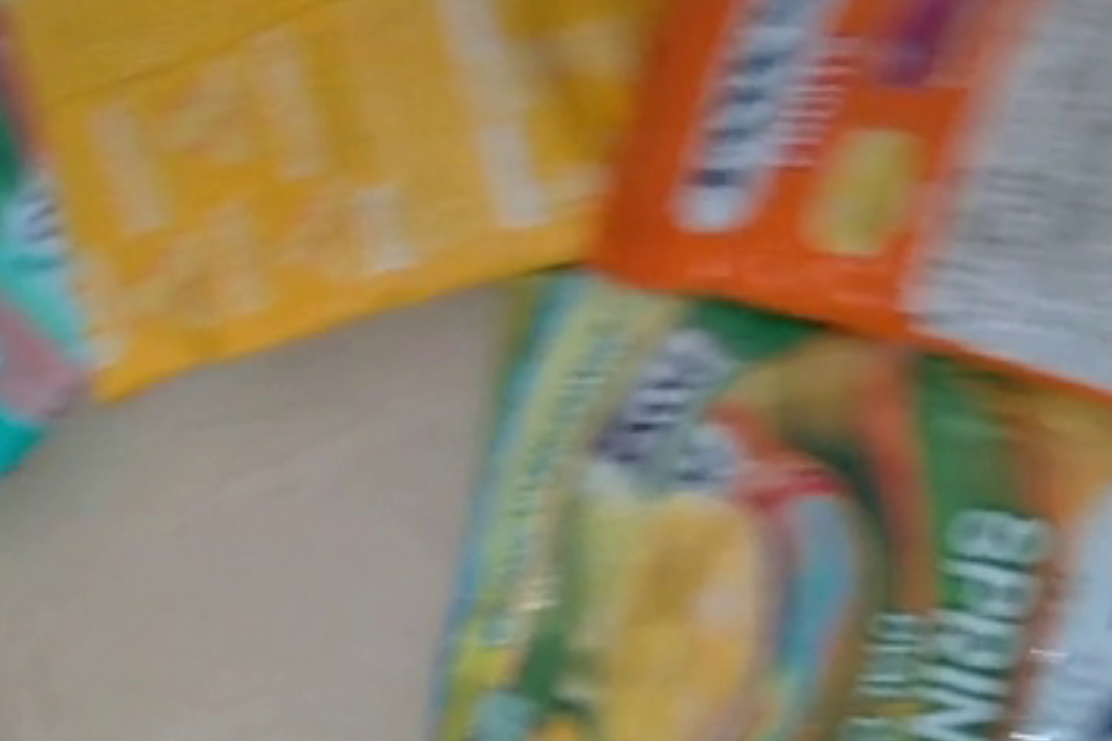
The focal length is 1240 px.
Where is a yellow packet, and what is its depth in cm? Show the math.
Pixel: (384, 155)
Edge pixels: (275, 29), (360, 312)
Size in the image = sqrt((360 - 275)^2 + (312 - 29)^2) = 295 px
True size ≈ 5.4 cm
Depth = focal length * true size / size in the image = 1240 * 5.4 / 295 = 22.7 cm
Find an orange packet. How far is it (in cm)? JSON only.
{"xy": [969, 114], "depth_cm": 16.9}
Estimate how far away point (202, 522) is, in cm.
30.5
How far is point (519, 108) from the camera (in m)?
0.211
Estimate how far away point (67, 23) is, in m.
0.243
